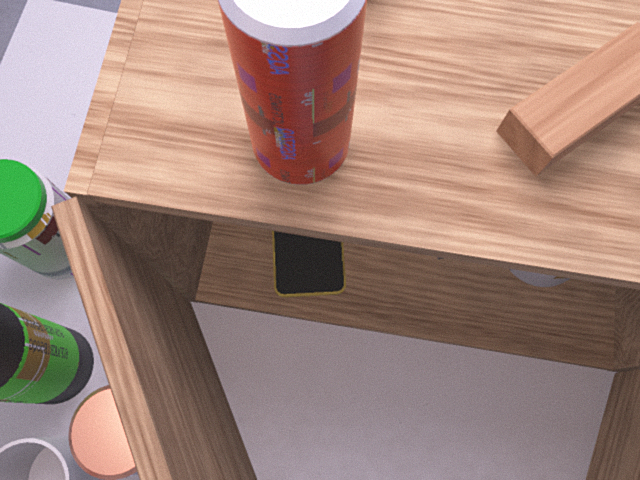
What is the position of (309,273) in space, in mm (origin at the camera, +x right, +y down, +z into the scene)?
(-11, 34, 614)

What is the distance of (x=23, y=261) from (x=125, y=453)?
0.203 meters

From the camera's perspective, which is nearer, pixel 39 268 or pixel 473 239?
pixel 473 239

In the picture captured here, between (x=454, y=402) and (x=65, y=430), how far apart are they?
1.247 feet

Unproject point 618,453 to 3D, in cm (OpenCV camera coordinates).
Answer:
(26.3, 18.8, 53.6)

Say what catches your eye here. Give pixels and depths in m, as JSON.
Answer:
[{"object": "block", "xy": [575, 103], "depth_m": 0.312}]

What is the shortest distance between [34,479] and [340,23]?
550 mm

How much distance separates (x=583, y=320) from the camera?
0.611 m

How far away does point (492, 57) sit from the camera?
0.350 m

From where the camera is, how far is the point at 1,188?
20.00 inches

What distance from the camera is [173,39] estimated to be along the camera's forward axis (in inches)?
13.86

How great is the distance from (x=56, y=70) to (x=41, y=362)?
0.369 meters

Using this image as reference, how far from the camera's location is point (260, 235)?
634 millimetres

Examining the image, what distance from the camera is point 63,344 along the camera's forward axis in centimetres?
54.0

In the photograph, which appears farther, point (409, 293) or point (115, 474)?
point (409, 293)

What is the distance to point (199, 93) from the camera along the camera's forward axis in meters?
0.342

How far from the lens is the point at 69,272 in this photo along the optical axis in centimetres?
61.3
